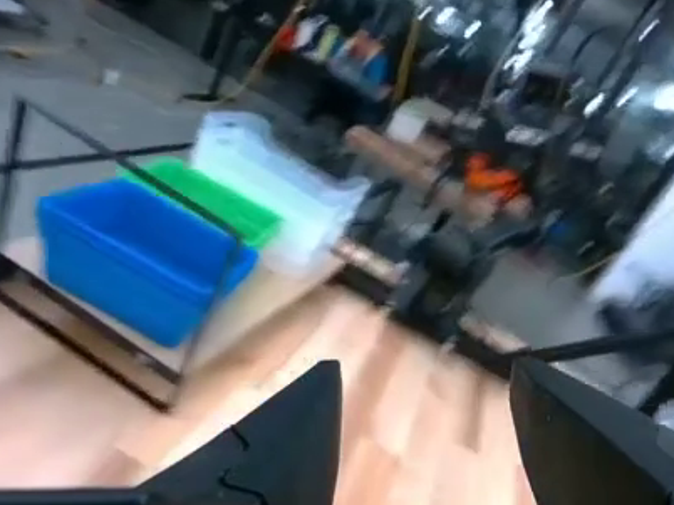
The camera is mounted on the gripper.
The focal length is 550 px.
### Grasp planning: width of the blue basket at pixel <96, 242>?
~15.2 centimeters.

